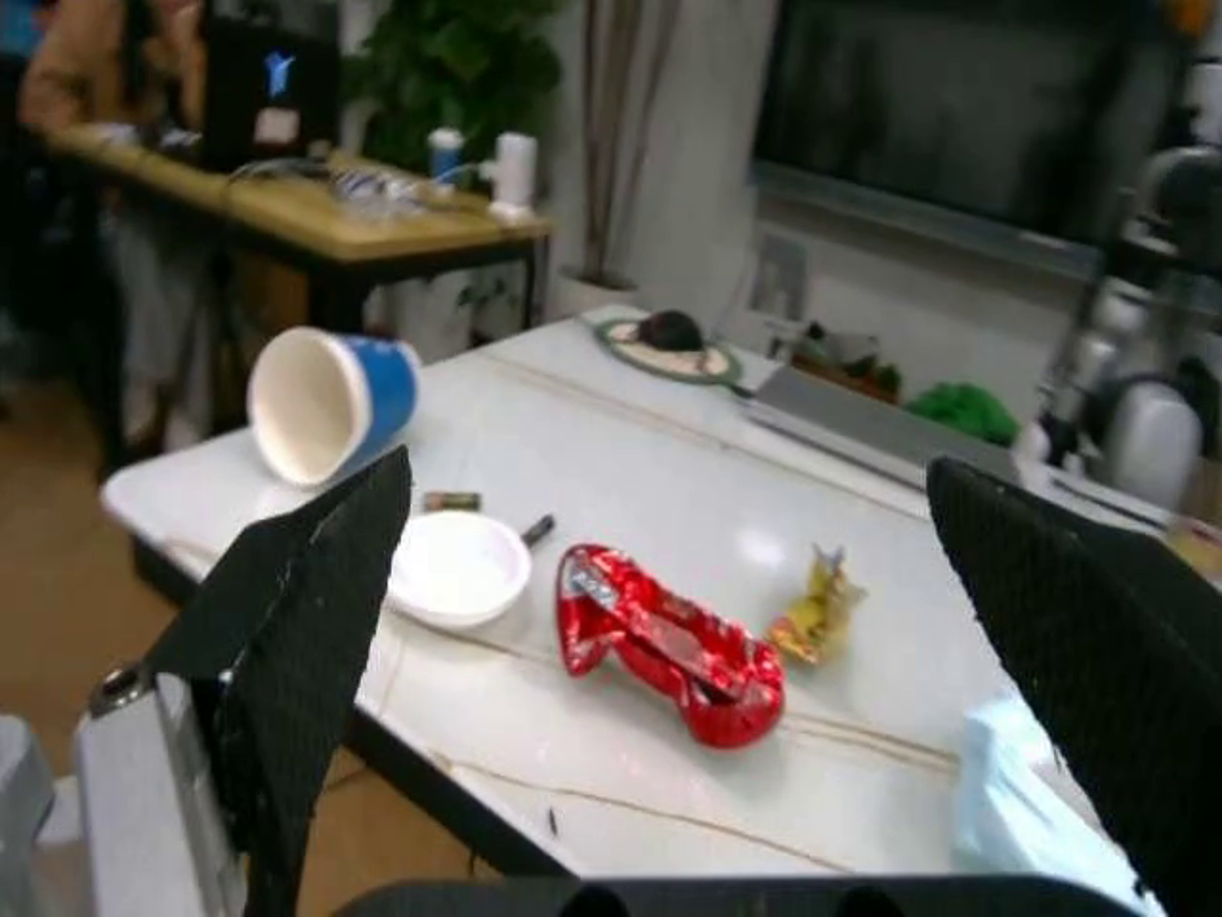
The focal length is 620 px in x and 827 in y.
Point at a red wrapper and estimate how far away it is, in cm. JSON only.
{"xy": [669, 644], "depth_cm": 32.0}
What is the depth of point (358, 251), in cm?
116.2
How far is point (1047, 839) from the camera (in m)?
0.256
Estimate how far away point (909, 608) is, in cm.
47.5
